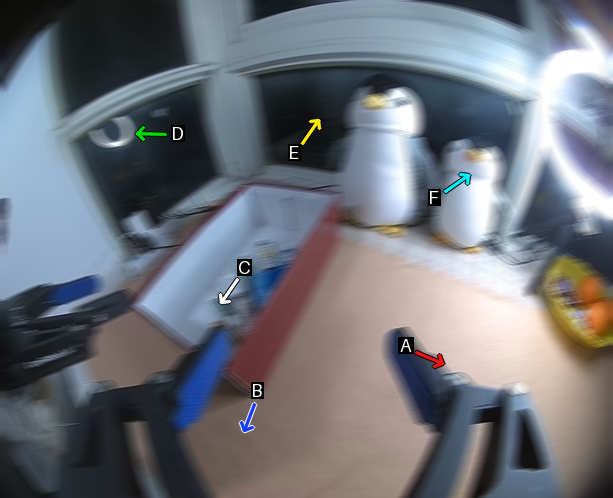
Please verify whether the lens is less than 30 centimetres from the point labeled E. Nope.
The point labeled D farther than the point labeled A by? 11.7 centimetres.
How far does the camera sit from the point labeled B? 23.6 centimetres.
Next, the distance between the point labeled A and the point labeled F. 30.5 centimetres.
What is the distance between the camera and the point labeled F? 31.2 centimetres.
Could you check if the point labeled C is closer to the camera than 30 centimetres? Nope.
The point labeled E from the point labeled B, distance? 64.3 centimetres.
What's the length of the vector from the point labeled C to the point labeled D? 45.4 centimetres.
